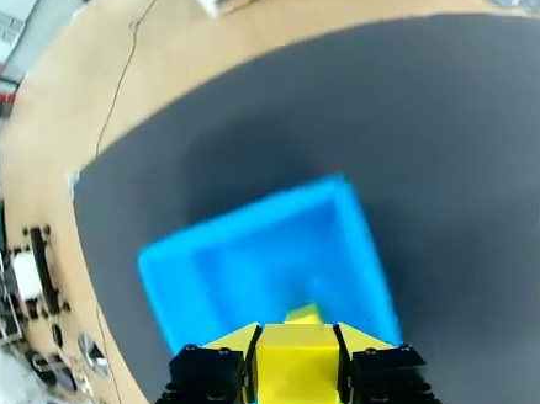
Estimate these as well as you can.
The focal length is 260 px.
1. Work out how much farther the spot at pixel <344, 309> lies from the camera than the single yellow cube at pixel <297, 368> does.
126 mm
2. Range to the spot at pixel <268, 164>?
236 mm
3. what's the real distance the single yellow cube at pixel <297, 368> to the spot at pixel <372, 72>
250 mm
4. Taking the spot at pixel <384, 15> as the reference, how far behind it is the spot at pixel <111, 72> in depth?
319 mm
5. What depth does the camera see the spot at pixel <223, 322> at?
237 mm
